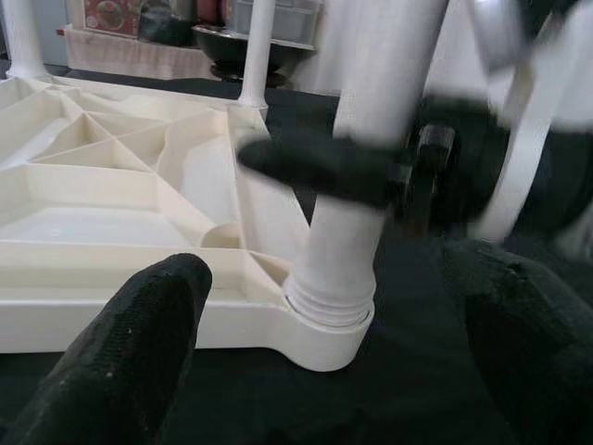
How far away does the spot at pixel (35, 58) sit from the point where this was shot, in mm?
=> 534mm.
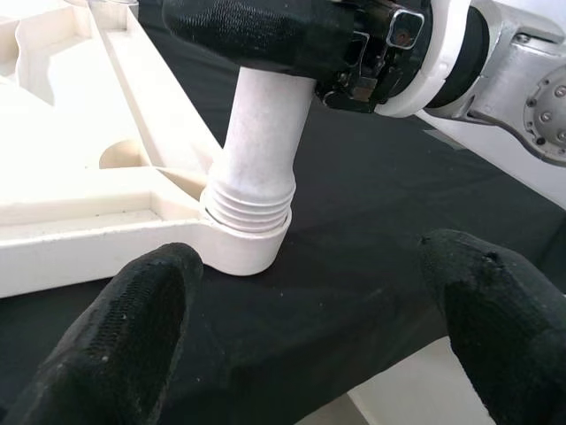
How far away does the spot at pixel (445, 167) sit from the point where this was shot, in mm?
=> 475mm.
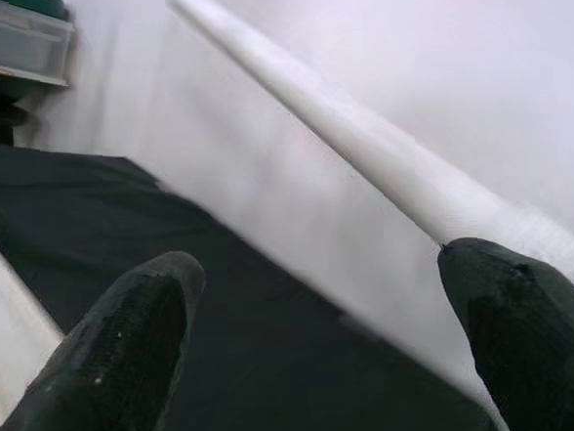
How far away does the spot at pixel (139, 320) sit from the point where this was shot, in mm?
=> 67mm.
